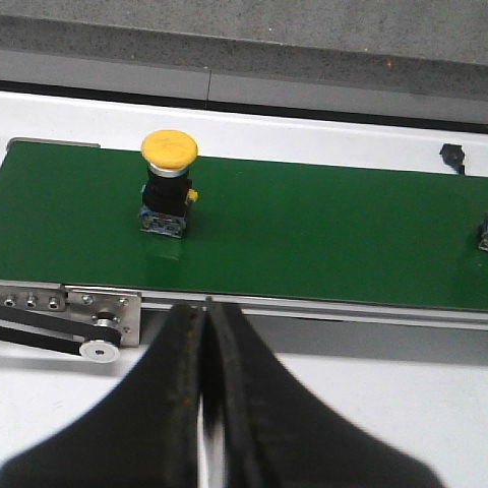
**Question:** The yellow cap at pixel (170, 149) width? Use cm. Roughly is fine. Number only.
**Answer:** 4

